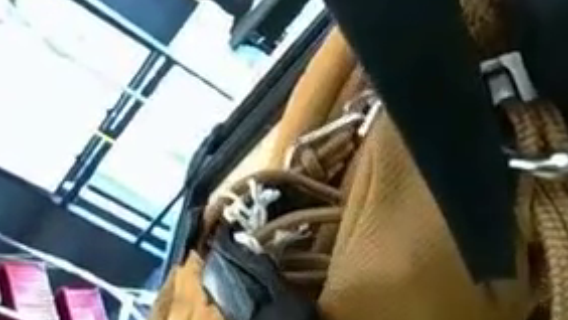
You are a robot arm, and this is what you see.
The surface at (496, 166) is how far from the camera?
1: 0.017 m 2: 0.037 m 3: 0.171 m 4: 0.080 m
-> 4: 0.080 m
Of the surface at (27, 318) and the surface at (270, 184), which has the smaller depth?
1: the surface at (27, 318) 2: the surface at (270, 184)
-> 2: the surface at (270, 184)
Tell me the distance between the surface at (496, 166) and the surface at (270, 184).
1: 0.029 m 2: 0.054 m
-> 2: 0.054 m
Work out how far the surface at (462, 296) is from the camera's viewpoint.
1: 0.045 m 2: 0.093 m
-> 2: 0.093 m
Let me check the distance from the surface at (462, 296) to the surface at (71, 123).
1: 1.772 m 2: 3.490 m
-> 2: 3.490 m
Is the surface at (41, 93) nearer than 2 m to the camera or not?
1: Yes 2: No
-> 2: No
